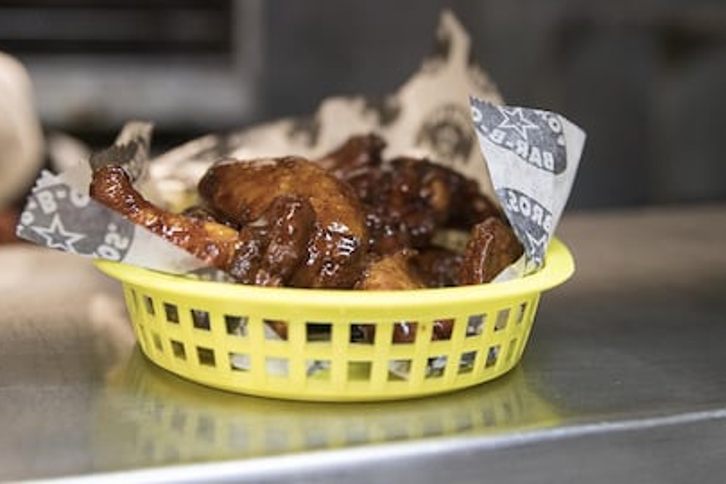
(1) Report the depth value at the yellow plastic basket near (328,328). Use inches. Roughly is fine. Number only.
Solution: 28
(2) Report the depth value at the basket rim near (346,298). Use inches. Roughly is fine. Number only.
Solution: 25
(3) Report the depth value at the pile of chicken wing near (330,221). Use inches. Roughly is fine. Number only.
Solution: 28
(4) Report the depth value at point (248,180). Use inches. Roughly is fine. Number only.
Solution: 30
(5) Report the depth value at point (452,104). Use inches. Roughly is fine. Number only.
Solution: 34
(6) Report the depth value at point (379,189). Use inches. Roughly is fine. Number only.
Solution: 32
